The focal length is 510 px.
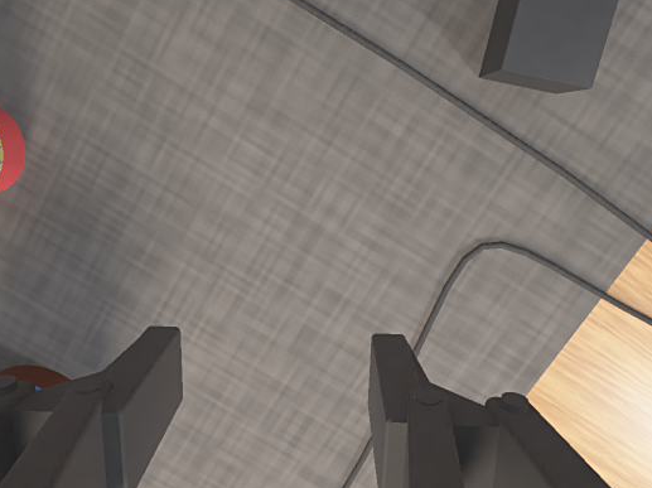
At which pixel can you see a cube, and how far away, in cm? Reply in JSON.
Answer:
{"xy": [549, 33], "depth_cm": 17.3}

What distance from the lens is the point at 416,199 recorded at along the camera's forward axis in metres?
0.222

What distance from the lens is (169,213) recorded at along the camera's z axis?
0.751 ft

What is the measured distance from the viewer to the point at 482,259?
227 millimetres

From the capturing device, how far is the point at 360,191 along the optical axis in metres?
0.222

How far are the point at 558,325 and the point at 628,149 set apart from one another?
0.272 feet

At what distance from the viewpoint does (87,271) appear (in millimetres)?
238

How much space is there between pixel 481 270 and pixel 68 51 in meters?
0.204

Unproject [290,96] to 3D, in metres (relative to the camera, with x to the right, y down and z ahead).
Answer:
(-0.015, -0.063, 0.214)

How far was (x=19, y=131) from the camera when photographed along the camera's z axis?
0.731ft

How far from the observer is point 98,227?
23.2 centimetres

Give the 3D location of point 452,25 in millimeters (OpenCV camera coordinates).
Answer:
(52, -90, 204)

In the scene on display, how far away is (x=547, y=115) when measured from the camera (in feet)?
0.692
